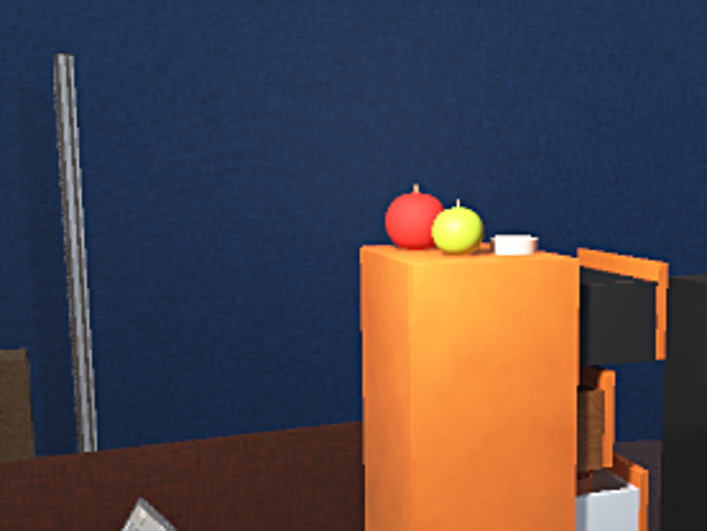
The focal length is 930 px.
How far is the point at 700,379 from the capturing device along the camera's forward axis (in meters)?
2.385

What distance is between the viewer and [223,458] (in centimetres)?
181.2

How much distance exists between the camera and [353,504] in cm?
189.7

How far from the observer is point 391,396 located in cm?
116.7

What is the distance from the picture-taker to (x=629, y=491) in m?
1.166

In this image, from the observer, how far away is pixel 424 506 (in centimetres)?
109.1

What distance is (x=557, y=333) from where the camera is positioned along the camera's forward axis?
110.7cm

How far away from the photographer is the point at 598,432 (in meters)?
1.148

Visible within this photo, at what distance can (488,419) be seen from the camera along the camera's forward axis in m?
1.098
